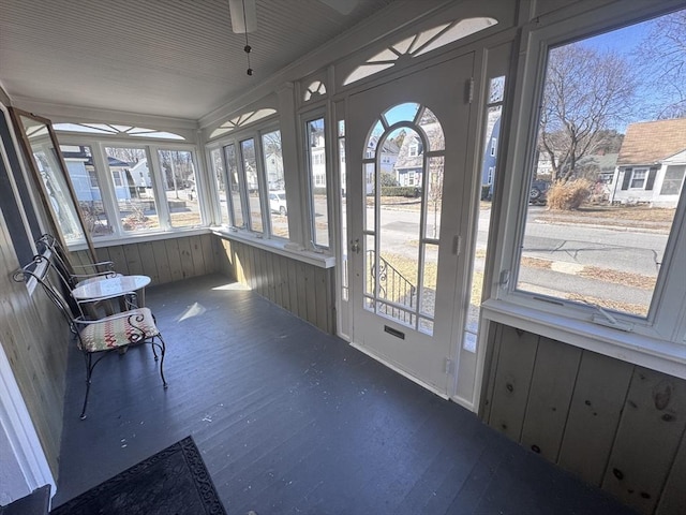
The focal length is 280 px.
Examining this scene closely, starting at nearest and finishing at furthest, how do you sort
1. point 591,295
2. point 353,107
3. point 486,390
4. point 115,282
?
point 591,295, point 486,390, point 353,107, point 115,282

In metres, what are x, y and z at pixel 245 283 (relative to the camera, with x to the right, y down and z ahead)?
(-1.43, 0.39, 4.14)

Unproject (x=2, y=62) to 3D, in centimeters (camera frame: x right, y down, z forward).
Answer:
(-267, -153, 220)

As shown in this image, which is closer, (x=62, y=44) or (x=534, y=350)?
(x=534, y=350)

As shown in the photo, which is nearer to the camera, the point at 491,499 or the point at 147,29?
the point at 491,499

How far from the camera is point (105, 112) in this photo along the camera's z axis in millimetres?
3584

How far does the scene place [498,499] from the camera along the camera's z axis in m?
1.29

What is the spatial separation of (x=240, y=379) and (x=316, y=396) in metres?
0.63

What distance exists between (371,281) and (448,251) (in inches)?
28.6

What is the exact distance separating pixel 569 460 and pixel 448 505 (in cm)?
68

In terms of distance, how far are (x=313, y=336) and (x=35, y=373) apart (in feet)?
5.99

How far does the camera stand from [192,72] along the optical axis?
253 cm

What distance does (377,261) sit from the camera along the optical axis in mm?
2158

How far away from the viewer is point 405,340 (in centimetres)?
209

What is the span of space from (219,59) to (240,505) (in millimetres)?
2992

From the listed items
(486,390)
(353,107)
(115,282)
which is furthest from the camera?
(115,282)

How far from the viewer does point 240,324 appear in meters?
2.96

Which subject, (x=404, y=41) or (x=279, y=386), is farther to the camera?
(x=279, y=386)

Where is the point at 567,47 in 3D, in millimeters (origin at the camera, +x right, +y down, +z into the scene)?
(943, -880, 1177)

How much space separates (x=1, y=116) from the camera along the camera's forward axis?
2.38m

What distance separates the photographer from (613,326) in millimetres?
1198

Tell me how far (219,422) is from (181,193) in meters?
3.78

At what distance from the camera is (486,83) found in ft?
4.59
